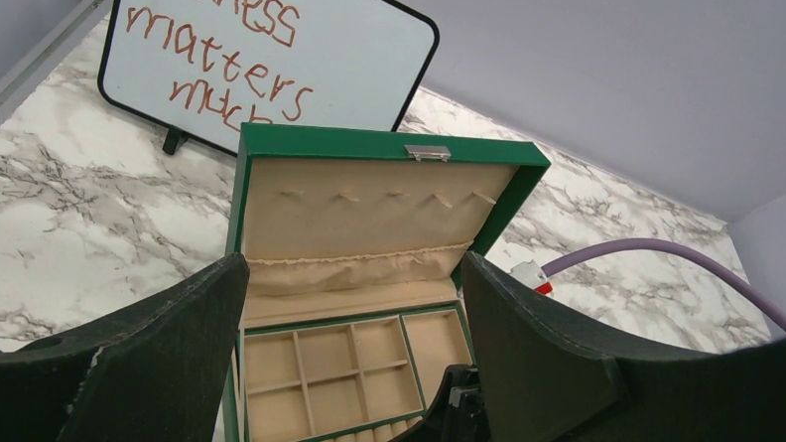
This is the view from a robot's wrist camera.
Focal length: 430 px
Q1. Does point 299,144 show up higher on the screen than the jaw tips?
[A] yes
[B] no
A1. [A]

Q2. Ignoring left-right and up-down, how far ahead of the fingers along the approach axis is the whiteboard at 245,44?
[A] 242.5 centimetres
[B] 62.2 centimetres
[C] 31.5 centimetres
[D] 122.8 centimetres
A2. [C]

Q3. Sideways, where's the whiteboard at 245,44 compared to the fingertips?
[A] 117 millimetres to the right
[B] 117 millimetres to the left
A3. [B]

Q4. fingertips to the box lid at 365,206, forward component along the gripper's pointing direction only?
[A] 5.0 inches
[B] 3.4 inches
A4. [A]

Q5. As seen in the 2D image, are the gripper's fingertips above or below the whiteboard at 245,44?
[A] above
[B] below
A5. [B]

